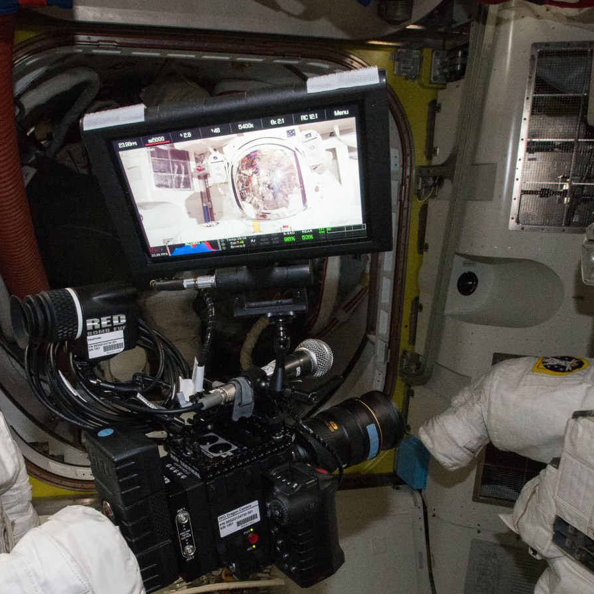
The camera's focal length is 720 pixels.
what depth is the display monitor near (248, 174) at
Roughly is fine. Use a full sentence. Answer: From where the picture was taken, the display monitor near (248, 174) is about 63 centimeters away.
